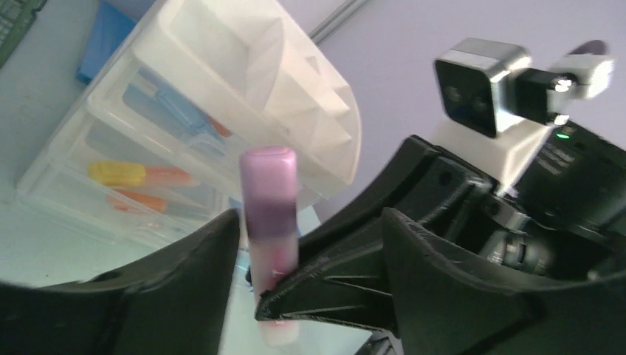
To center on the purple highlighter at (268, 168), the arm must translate left.
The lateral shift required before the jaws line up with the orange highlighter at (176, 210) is 0.133 meters left.
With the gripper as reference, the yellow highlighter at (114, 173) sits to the left.
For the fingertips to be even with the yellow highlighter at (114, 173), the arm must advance 0.099 meters.
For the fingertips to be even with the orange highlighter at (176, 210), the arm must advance 0.092 meters.
